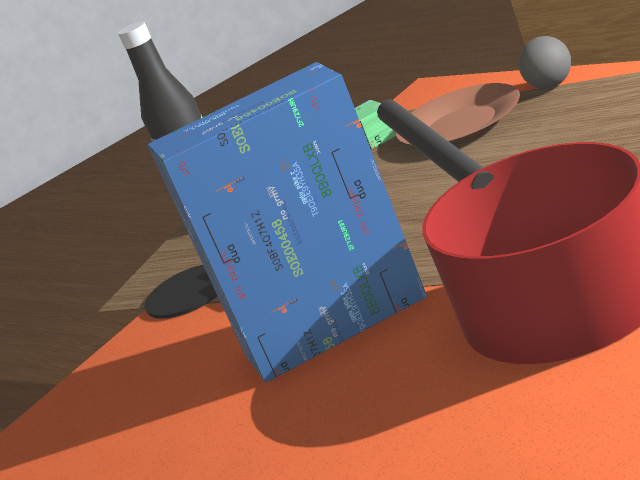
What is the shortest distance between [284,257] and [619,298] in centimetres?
27.1

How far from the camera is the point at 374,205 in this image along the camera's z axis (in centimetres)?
104.5

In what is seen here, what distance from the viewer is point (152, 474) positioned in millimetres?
1003

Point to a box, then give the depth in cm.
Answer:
(290, 218), 102.4 cm

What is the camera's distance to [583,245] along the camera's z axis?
0.892 meters

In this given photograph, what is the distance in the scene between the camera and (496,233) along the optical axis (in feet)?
3.471

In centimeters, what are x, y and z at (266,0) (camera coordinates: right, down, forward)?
(-20.0, -89.4, 477.2)

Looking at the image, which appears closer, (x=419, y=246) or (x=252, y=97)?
(x=252, y=97)

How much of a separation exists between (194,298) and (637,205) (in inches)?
19.22

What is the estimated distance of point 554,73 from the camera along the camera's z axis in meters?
1.364

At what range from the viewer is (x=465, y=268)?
92.4 cm

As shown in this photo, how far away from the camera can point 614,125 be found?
1.251 metres

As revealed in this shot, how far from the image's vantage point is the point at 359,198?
103.9 cm

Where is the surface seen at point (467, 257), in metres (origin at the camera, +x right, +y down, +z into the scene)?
(0.106, 0.013, 0.916)

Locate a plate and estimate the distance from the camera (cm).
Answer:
(467, 110), 141.5 cm

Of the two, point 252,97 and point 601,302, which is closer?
point 601,302

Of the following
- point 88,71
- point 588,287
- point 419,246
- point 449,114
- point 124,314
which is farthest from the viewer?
point 88,71

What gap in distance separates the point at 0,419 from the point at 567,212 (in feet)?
7.189

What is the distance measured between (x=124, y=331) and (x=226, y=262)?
0.272 metres
